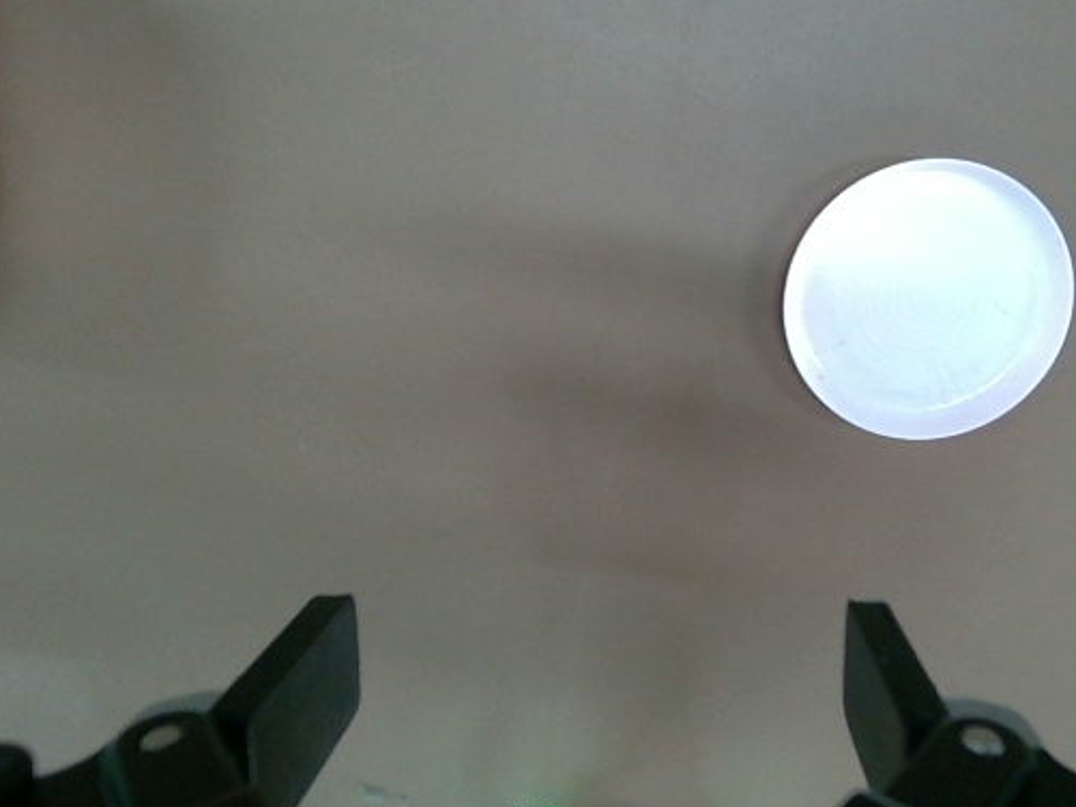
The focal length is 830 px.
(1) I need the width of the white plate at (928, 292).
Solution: The real-world width of the white plate at (928, 292) is close to 187 mm.
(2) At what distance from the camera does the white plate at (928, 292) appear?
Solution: The range from the camera to the white plate at (928, 292) is 543 mm.
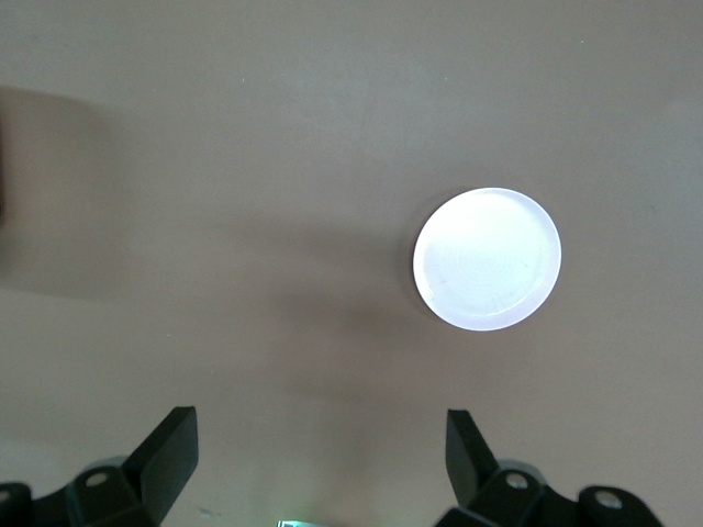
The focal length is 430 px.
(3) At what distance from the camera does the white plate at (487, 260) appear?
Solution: The range from the camera to the white plate at (487, 260) is 547 mm.
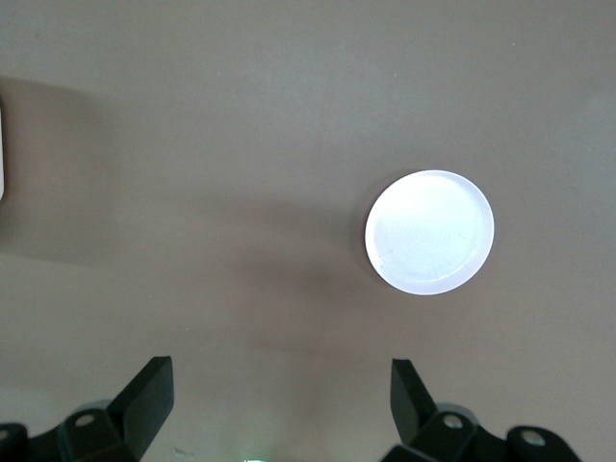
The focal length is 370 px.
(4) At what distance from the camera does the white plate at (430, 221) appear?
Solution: The range from the camera to the white plate at (430, 221) is 545 mm.
